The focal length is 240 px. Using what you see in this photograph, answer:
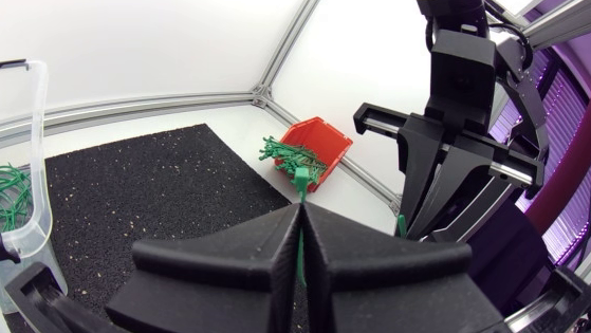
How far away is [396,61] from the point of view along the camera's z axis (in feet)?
2.23

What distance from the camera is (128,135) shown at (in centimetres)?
43.1

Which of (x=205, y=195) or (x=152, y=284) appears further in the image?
(x=205, y=195)

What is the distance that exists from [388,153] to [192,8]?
2.422ft

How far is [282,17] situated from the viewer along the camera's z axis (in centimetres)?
72.3

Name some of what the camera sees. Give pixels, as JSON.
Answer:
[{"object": "transparent bin", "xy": [34, 170]}]

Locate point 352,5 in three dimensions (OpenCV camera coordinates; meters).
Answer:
(0.199, -0.557, 0.684)

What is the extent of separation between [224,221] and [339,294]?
0.40 meters

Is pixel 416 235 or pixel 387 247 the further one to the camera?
pixel 416 235

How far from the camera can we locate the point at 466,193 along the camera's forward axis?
0.14 m

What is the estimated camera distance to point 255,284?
39 millimetres

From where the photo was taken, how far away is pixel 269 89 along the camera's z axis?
0.91 metres

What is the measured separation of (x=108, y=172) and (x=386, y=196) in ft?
2.62

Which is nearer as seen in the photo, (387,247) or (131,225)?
(387,247)

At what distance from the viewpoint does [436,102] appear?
5.65 inches

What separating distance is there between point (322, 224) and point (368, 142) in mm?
776

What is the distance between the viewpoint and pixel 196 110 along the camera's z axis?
0.66 metres

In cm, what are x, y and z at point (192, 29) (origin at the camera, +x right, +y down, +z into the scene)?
(-26.3, -33.9, 49.1)
